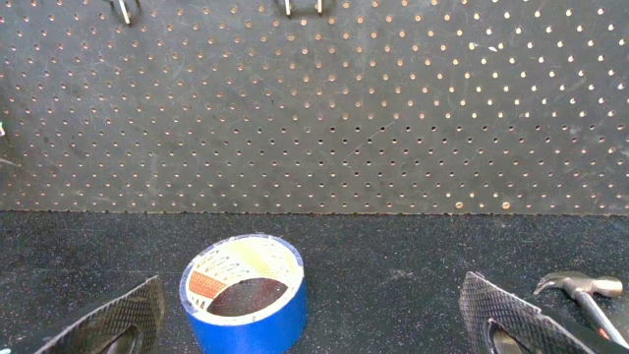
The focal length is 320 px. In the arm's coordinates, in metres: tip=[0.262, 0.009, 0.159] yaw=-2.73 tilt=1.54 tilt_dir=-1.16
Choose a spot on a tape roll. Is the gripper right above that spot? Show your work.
Tape roll: at (243, 280)
Going straight down, the gripper lands: below the picture
Offset right in the picture ~ -0.074 m
Offset up in the picture ~ 0.139 m
Picture right, in the arm's axes = (cos(yaw), sin(yaw)) = (cos(-2.73), sin(-2.73)) = (-0.916, -0.400)
Picture up, in the arm's axes = (-sin(yaw), cos(yaw)) = (0.400, -0.916)
Move = offset right * picture right + offset up * picture up = -0.074 * (-0.916, -0.400) + 0.139 * (0.400, -0.916) = (0.123, -0.098) m
Target = tip + move = (0.262, 0.009) + (0.123, -0.098) = (0.385, -0.089) m
Distance to move = sqrt(0.123**2 + (-0.098)**2) = 0.157 m
Lined up (within 0.02 m)? 0.157 >= 0.02, so no
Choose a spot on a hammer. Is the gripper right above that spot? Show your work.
Hammer: at (580, 285)
Going straight down, the gripper lands: below the picture
Offset right in the picture ~ 0.209 m
Offset up in the picture ~ 0.115 m
Picture right, in the arm's axes = (cos(yaw), sin(yaw)) = (cos(-2.73), sin(-2.73)) = (-0.916, -0.400)
Picture up, in the arm's axes = (-sin(yaw), cos(yaw)) = (0.400, -0.916)
Move = offset right * picture right + offset up * picture up = 0.209 * (-0.916, -0.400) + 0.115 * (0.400, -0.916) = (-0.145, -0.189) m
Target = tip + move = (0.262, 0.009) + (-0.145, -0.189) = (0.117, -0.180) m
Distance to move = sqrt((-0.145)**2 + (-0.189)**2) = 0.238 m
Lined up (within 0.02 m)? 0.238 >= 0.02, so no
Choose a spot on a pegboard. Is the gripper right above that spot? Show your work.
Pegboard: at (407, 106)
Going straight down, the gripper lands: below the picture
Offset right in the picture ~ 0.086 m
Offset up in the picture ~ 0.240 m
Picture right, in the arm's axes = (cos(yaw), sin(yaw)) = (cos(-2.73), sin(-2.73)) = (-0.916, -0.400)
Picture up, in the arm's axes = (-sin(yaw), cos(yaw)) = (0.400, -0.916)
Move = offset right * picture right + offset up * picture up = 0.086 * (-0.916, -0.400) + 0.240 * (0.400, -0.916) = (0.017, -0.254) m
Target = tip + move = (0.262, 0.009) + (0.017, -0.254) = (0.279, -0.245) m
Distance to move = sqrt(0.017**2 + (-0.254)**2) = 0.255 m
Lined up (within 0.02 m)? 0.255 >= 0.02, so no
